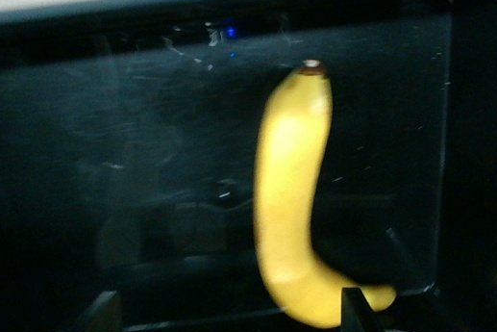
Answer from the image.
* **the banana seen at (292, 191) left-right relation to gripper:** right
* **gripper approach offset of the banana seen at (292, 191):** 57 millimeters
